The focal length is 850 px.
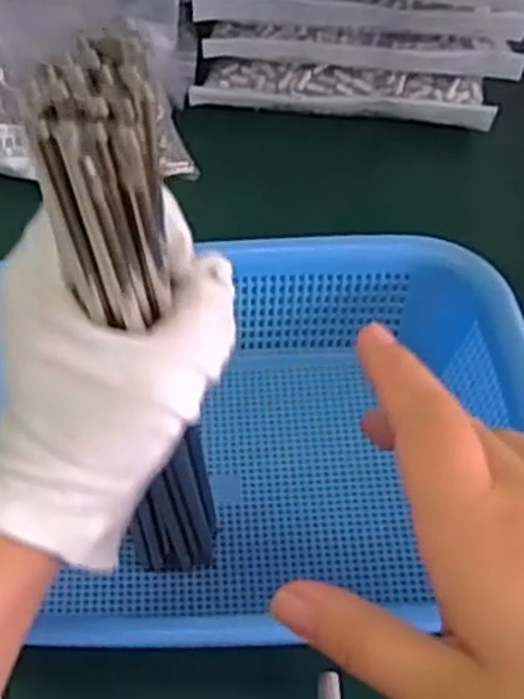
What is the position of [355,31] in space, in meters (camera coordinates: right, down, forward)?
(0.052, -0.188, 0.576)

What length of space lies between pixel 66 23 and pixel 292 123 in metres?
0.16

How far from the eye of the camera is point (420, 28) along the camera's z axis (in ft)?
1.86

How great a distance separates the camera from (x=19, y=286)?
25.0 centimetres

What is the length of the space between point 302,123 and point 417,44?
0.271 feet

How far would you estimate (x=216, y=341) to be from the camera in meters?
0.26

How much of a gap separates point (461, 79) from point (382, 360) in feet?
1.26

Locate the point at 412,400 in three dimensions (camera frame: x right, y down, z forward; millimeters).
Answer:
(40, 16, 244)

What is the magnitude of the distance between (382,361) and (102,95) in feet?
0.37

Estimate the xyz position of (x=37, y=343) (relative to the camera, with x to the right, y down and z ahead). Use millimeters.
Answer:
(-66, -2, 247)

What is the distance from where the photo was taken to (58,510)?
249 millimetres

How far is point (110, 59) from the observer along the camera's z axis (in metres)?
0.21

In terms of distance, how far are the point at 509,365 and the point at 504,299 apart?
0.03 metres

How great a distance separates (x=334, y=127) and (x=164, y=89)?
0.12 meters

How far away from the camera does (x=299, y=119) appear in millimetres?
614

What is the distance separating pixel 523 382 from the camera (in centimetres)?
40.8

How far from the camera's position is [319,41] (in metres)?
0.58

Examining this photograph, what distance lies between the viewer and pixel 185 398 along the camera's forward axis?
25.0 cm
